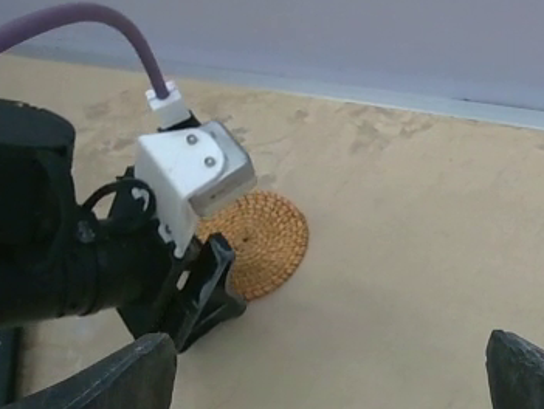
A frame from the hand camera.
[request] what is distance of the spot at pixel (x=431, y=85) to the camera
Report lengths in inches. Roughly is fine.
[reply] 23 in.
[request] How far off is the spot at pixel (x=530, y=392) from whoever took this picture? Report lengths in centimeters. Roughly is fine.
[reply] 11 cm.
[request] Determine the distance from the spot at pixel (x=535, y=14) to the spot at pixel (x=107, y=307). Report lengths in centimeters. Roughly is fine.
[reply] 38 cm.
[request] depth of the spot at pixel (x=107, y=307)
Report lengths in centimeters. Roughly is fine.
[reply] 38 cm.
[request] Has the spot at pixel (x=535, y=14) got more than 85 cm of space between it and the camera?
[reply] No.
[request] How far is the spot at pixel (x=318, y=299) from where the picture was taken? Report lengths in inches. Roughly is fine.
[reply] 19 in.
